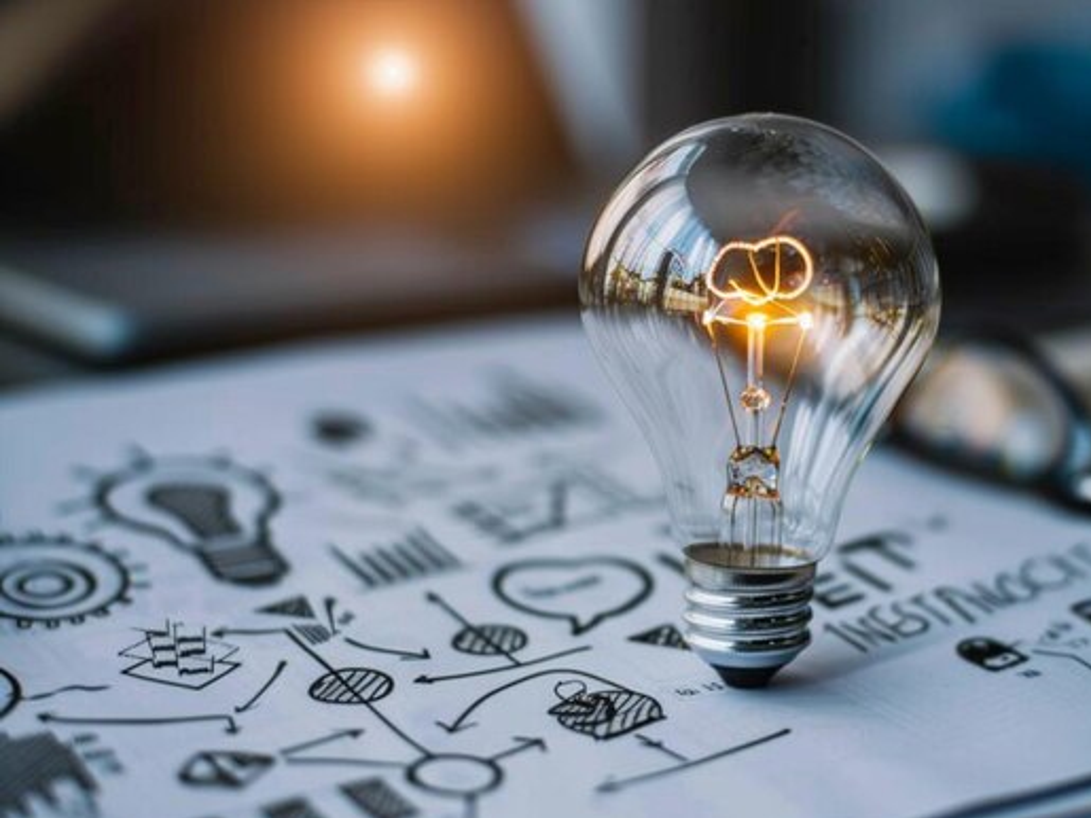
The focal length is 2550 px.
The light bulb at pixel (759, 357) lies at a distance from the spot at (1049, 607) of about 0.080 meters.
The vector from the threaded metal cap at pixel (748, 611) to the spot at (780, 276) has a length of 0.065 meters.
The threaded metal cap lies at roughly 0.466 meters from the camera.
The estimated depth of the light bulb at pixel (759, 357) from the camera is 0.498 meters.
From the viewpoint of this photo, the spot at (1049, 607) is 0.517 meters away.
